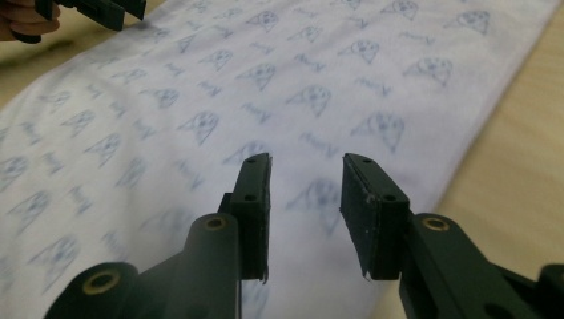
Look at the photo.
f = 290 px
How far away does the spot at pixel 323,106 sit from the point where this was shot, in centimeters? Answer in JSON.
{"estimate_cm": 21.1}
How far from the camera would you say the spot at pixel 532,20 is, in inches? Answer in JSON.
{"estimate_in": 8.3}
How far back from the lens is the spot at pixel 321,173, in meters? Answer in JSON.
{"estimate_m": 0.179}
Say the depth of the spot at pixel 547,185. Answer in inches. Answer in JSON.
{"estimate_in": 5.7}
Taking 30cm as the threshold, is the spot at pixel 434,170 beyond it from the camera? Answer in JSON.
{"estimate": false}
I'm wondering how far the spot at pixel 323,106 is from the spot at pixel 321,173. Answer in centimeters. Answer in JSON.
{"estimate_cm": 5.7}
